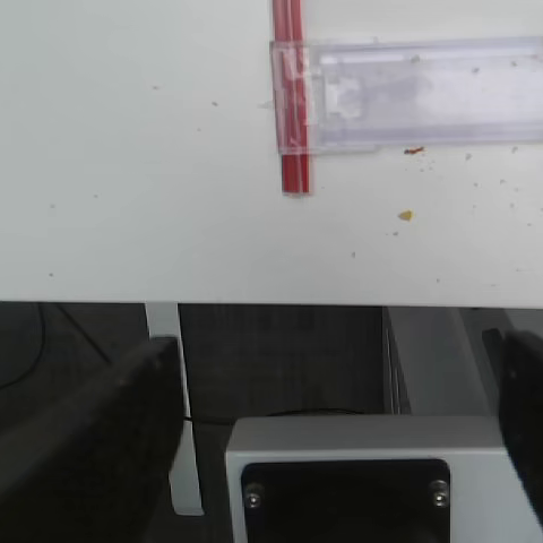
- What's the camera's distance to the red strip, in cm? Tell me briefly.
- Roughly 21.1 cm.
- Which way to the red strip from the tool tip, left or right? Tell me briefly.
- Left, that's it.
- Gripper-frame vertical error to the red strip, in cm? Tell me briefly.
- Approximately 1.8 cm up.
